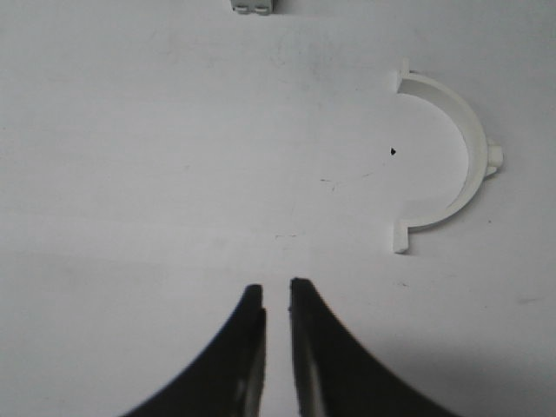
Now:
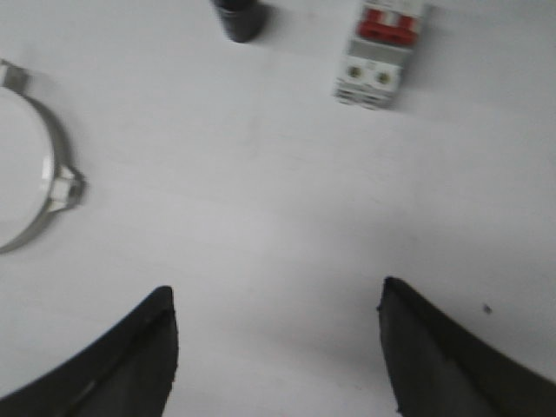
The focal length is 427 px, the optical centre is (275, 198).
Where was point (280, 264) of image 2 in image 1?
[203, 142]
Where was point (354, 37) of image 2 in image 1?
out of view
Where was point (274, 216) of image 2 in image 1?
[194, 106]
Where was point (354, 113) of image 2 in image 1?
[251, 20]
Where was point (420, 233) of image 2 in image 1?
[318, 99]
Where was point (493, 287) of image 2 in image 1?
[386, 131]
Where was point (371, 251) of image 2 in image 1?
[280, 120]
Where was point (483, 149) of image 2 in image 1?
[358, 31]
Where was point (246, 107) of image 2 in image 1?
[162, 27]
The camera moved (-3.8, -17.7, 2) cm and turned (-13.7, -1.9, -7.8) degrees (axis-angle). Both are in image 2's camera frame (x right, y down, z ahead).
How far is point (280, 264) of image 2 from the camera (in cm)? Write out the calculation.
Same point in image 1: (203, 142)
Lens distortion: small
Without the rotation = (203, 142) rotated by (13.7, 1.9, 7.8) degrees = (229, 24)
Disparity in y = 24 - 264 = -240 px
Pixels from centre = 24 - 198 = -174 px
Depth = (focal length * move down - pixels from centre * move ahead) / disparity = (427 * (-17.7) - (-174) * 2) / (-240) = (-7557.9 - (-348)) / (-240) = -7209.9 / (-240) = 30.0 cm
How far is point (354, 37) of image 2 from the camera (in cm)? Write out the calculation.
Same point in image 1: out of view, so can't triangulate
Depth ≈ 24.0 cm
